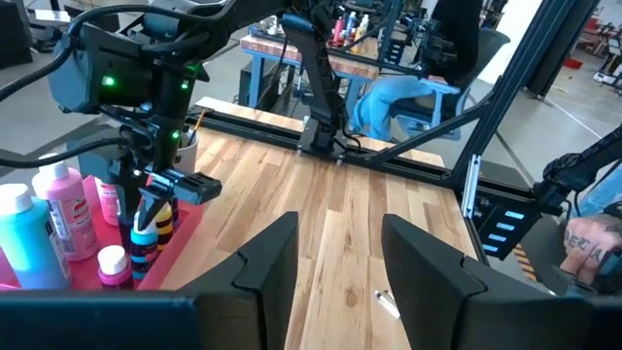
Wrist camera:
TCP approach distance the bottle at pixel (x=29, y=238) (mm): 203
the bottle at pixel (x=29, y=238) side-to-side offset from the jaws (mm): left by 324
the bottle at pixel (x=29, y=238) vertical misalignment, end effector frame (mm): down by 126
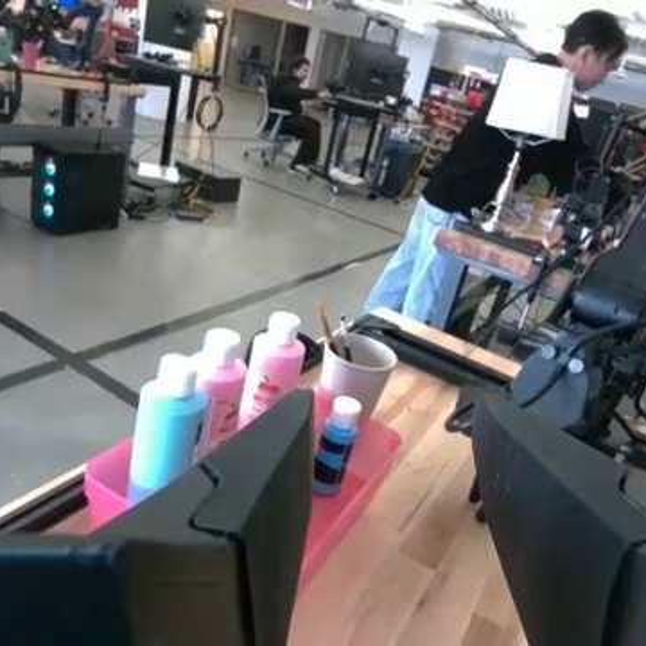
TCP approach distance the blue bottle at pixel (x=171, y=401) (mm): 281
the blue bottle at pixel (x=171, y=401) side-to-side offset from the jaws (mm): left by 137
